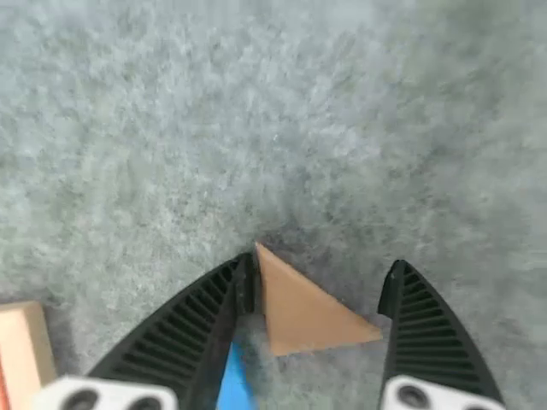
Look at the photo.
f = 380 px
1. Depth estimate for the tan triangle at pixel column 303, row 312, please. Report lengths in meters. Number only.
0.114
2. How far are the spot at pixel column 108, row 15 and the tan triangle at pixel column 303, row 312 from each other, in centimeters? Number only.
10.4
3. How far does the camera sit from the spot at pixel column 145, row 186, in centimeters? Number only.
11.8
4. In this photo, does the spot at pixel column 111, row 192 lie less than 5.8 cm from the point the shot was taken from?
No
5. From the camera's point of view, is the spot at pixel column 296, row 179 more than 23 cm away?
No
